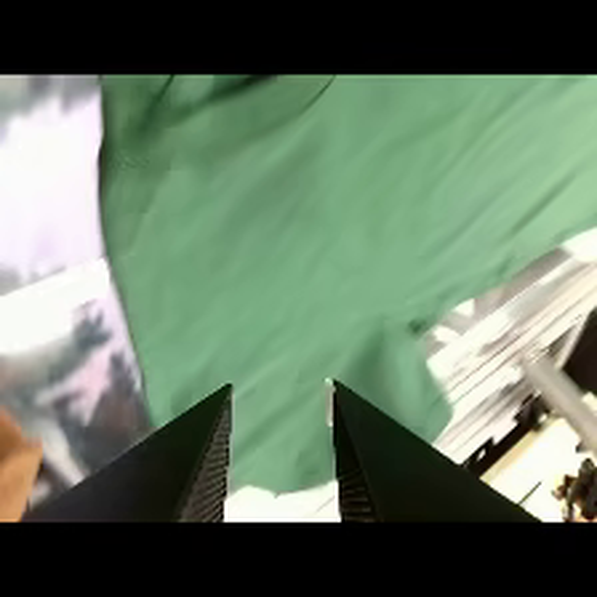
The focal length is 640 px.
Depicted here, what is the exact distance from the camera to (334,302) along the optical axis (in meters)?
0.345

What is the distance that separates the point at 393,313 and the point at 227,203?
183 mm

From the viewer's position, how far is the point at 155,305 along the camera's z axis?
25.4 centimetres

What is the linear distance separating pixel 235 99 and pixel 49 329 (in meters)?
0.104

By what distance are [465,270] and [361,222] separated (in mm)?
149

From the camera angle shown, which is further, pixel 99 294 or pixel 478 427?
pixel 478 427

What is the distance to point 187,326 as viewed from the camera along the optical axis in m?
0.274

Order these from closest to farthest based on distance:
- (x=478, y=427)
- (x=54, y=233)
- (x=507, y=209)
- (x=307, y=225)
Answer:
(x=54, y=233) → (x=307, y=225) → (x=507, y=209) → (x=478, y=427)

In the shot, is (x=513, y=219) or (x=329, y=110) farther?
(x=513, y=219)

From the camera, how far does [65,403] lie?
0.252 meters

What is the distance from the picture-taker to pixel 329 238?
0.308m

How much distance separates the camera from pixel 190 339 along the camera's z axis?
28.0cm

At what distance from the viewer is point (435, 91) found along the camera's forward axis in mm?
298

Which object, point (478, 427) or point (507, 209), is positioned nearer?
point (507, 209)

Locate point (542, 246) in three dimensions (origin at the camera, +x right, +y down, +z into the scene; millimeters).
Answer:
(212, -50, 514)

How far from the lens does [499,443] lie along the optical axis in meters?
0.841

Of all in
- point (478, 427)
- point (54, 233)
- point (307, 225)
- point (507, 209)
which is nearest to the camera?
point (54, 233)

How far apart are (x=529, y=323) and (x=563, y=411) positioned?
0.089 metres

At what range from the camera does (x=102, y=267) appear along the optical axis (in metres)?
0.225

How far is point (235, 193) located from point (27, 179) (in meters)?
0.083

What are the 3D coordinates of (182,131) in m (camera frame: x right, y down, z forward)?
(-0.032, -0.059, 0.215)

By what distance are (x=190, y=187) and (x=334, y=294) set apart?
13.0 centimetres

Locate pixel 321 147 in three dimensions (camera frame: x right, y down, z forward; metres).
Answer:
(0.018, -0.067, 0.267)
